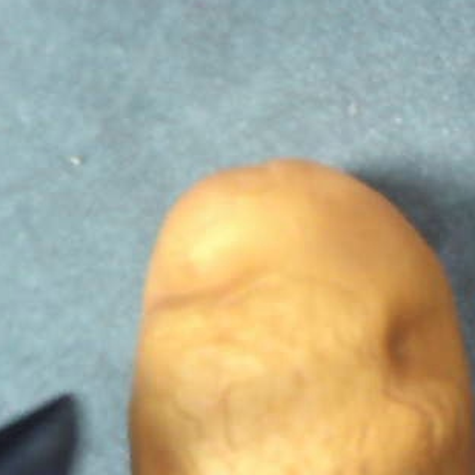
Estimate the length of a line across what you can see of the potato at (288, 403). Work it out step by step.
Actual size ≈ 5.0 cm
Edge pixels: (131, 403), (471, 403)
Size in the image = 471 − 131 = 340 px
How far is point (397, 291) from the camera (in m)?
0.100
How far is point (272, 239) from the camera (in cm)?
9.9
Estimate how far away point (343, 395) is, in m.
0.091
